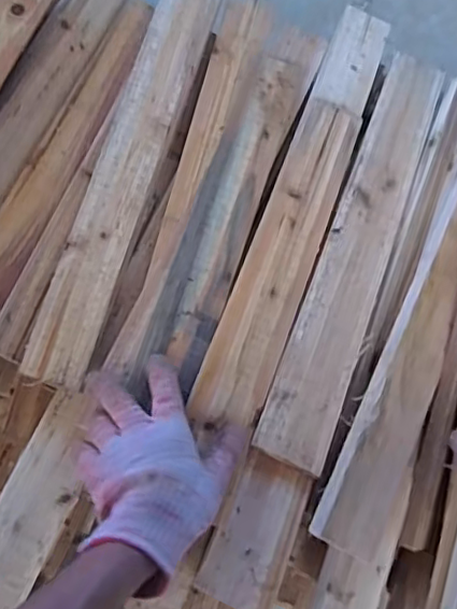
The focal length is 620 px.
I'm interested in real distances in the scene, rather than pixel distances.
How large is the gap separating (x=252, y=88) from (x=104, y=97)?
177mm

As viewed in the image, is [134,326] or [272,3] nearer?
[134,326]

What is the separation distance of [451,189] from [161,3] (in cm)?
39.6

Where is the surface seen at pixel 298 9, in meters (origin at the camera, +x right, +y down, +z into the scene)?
(0.254, -1.072, 2.175)

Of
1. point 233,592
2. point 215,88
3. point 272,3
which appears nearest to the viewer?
point 233,592

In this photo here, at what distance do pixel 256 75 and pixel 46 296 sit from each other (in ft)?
1.106

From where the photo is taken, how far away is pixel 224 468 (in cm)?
50.5

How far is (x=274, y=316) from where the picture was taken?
584 millimetres

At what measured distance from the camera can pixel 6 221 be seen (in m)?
0.636

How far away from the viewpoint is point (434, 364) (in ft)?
1.989

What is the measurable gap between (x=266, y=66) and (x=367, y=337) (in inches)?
12.85

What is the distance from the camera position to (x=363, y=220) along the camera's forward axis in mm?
637

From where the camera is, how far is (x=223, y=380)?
556mm

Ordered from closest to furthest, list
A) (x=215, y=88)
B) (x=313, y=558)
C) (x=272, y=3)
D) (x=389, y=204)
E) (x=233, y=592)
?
(x=233, y=592), (x=313, y=558), (x=389, y=204), (x=215, y=88), (x=272, y=3)

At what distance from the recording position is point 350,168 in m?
0.665

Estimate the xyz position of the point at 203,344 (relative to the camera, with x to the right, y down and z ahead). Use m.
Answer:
(-0.024, 0.035, 0.577)

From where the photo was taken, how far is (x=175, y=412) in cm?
52.4

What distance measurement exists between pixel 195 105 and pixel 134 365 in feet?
1.048

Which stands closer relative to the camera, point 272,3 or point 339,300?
point 339,300

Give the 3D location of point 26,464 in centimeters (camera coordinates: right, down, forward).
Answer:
(-18.7, 14.5, 57.3)

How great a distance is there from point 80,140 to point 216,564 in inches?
17.92

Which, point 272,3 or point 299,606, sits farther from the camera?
point 272,3

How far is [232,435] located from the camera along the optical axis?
52.5cm
